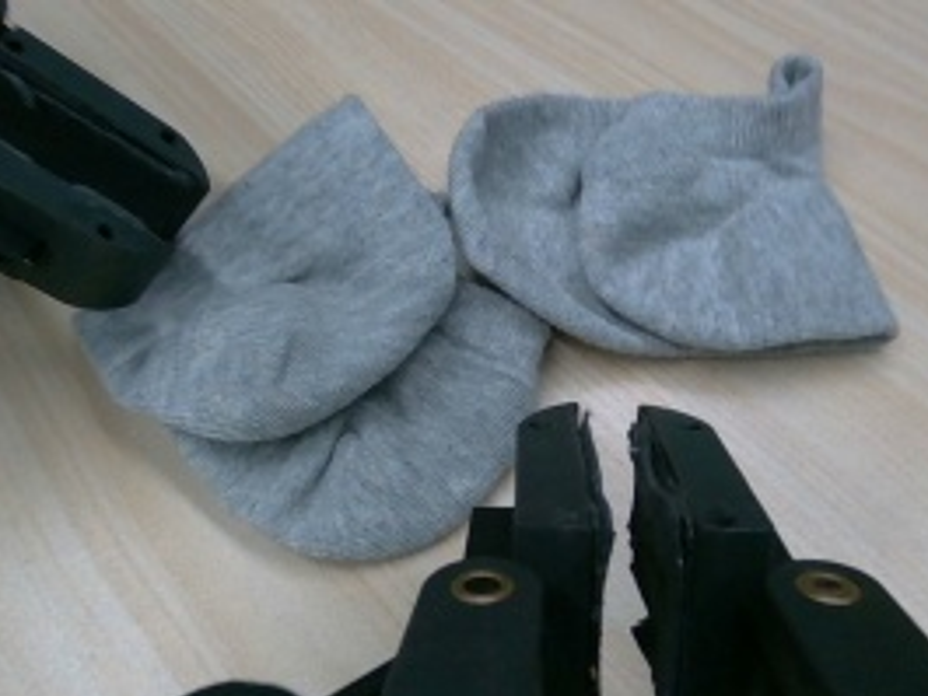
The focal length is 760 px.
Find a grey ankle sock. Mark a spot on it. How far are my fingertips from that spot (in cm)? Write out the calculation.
Where the fingertips would meet: pixel (601, 463), depth: about 11.2 cm
Grey ankle sock: pixel (292, 306), depth: about 16.0 cm
Forward = object depth - fingertip depth = 16.0 - 11.2 = 4.8 cm
Right of the fingertips: about -6.1 cm
Down from the fingertips: about -3.0 cm
Distance = sqrt(forward^2 + right^2 + down^2) = sqrt(4.8^2 + (-6.1)^2 + (-3.0)^2) = 8.3 cm
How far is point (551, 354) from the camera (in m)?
0.169
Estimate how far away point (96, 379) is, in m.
0.165
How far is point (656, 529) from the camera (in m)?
0.078
